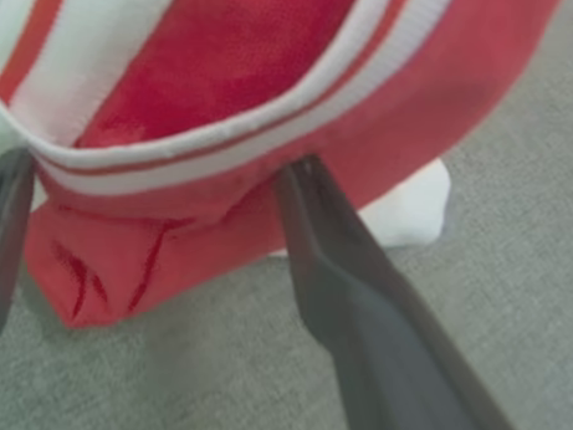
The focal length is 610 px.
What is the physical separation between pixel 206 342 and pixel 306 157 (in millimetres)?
52

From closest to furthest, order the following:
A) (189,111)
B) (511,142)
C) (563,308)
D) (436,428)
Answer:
1. (436,428)
2. (189,111)
3. (563,308)
4. (511,142)

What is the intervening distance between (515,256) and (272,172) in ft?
0.40

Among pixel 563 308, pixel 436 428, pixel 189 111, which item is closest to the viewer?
pixel 436 428

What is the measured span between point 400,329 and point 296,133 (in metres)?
0.03

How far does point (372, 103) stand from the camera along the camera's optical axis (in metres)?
0.09

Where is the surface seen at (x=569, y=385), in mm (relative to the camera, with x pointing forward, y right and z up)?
(189, 76, -46)

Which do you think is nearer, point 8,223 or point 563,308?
point 8,223

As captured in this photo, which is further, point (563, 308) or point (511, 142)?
point (511, 142)

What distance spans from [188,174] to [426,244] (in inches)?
4.16

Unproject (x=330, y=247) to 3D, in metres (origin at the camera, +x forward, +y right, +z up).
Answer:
(0.087, 0.006, -0.004)

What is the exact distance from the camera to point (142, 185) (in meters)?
0.09

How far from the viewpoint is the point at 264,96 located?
0.09m

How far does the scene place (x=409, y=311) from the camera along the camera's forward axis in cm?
7.8

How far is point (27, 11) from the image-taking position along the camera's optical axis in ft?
0.27

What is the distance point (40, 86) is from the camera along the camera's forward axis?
0.277 feet

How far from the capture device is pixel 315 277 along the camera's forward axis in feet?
0.29

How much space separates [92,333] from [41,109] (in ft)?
0.16

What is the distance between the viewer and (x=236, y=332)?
0.445 ft

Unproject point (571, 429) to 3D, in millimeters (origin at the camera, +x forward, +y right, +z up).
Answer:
(181, 73, -56)

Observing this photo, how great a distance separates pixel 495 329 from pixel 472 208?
38 mm

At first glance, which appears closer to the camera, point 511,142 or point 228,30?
point 228,30

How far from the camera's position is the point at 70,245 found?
10.5cm
